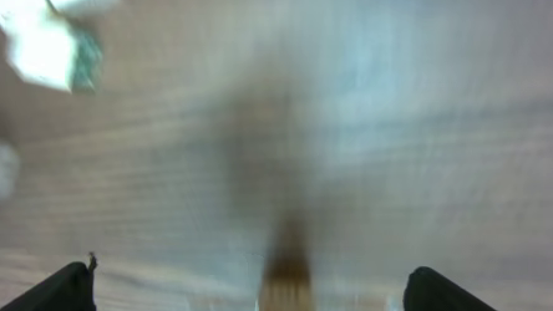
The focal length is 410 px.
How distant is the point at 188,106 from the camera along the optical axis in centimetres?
23.9

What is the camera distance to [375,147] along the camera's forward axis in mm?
236

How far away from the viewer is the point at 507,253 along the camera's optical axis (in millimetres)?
239

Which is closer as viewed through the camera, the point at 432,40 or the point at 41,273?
the point at 432,40

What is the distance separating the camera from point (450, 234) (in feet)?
0.79

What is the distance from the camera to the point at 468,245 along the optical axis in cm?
23.9

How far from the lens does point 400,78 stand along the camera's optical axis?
9.10 inches

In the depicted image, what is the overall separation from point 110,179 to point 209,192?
6.3cm

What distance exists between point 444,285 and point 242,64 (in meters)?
0.18

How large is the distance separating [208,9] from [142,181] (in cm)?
11.1

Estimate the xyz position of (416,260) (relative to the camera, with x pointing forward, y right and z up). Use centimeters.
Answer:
(24.2, 8.2, -6.1)

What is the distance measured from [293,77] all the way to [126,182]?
0.12 metres

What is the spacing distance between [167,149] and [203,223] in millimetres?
50

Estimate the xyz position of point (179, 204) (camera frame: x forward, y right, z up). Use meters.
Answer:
(0.246, -0.059, -0.030)

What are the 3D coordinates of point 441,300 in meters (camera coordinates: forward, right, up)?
(0.081, 0.032, -0.028)

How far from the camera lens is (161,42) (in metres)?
0.24

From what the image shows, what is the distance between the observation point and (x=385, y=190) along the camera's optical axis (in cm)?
23.8

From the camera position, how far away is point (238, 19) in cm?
23.2

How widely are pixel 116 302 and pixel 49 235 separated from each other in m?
0.06

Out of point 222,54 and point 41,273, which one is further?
point 41,273
